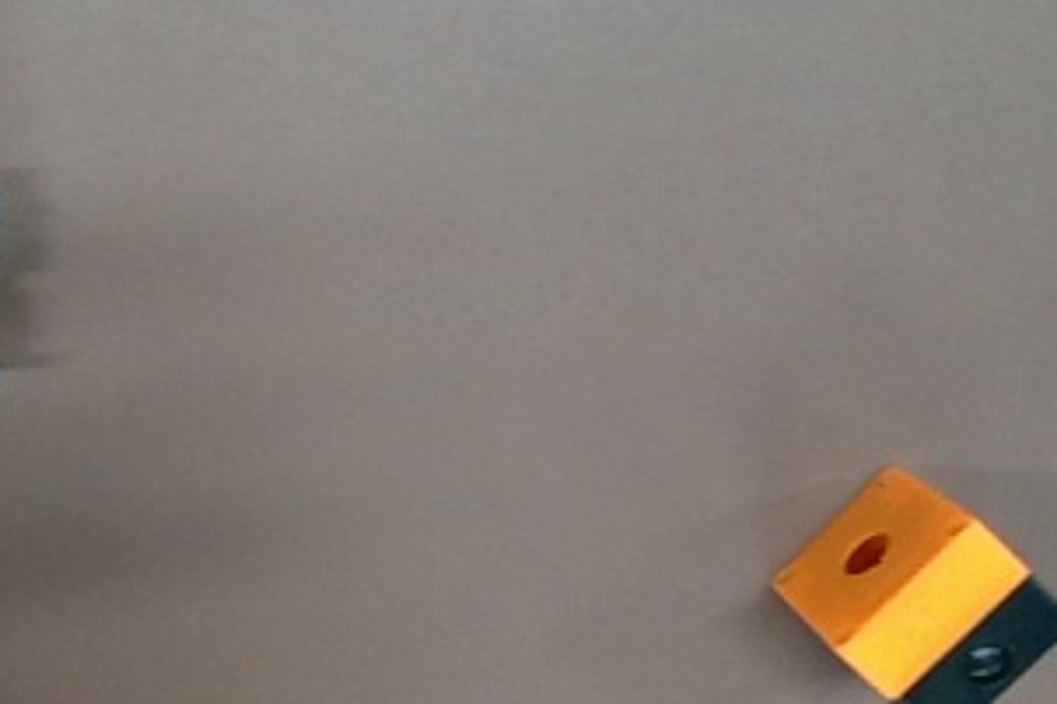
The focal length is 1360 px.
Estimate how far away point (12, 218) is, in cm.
52.5
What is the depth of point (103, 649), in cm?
58.3
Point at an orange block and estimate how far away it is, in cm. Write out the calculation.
Position in the image: (904, 572)
Endpoints: (832, 647), (965, 513)
Apparent size = √((965 - 832)² + (647 - 513)²) = 189 px
Actual size ≈ 7.1 cm
Distance = focal length · actual size / apparent size = 1360 · 7.1 / 189 = 51.1 cm
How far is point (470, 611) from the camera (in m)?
0.587
